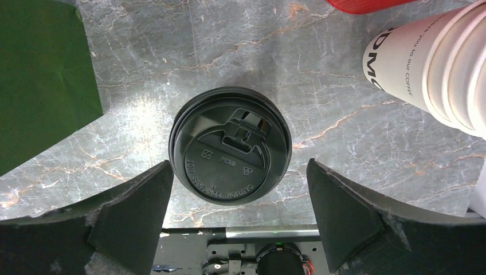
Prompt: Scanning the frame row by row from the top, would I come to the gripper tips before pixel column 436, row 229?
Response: yes

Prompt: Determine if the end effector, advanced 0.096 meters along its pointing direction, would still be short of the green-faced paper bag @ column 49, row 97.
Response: no

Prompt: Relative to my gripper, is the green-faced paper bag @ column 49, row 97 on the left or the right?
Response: left

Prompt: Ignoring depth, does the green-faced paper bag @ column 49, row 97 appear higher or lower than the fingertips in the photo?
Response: higher

